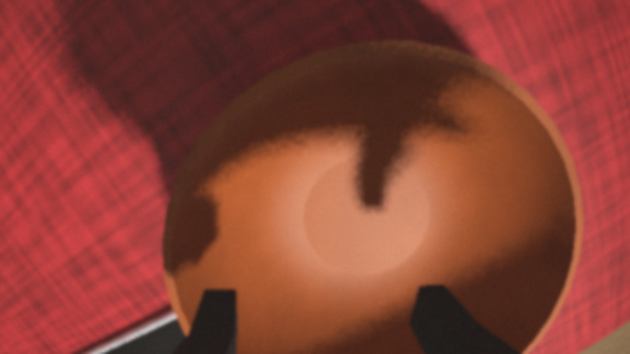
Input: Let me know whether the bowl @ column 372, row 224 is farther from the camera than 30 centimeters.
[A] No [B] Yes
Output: [A] No
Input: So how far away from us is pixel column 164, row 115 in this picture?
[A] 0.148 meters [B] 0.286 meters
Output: [A] 0.148 meters
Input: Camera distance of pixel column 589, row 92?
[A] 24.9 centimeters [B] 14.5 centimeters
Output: [B] 14.5 centimeters
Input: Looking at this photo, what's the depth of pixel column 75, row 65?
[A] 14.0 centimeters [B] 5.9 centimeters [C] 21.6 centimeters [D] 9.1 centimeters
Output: [A] 14.0 centimeters
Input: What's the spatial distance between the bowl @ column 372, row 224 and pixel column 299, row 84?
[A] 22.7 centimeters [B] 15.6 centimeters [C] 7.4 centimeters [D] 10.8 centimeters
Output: [C] 7.4 centimeters
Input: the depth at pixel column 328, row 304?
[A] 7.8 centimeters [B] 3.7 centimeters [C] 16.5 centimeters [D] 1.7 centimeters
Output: [C] 16.5 centimeters
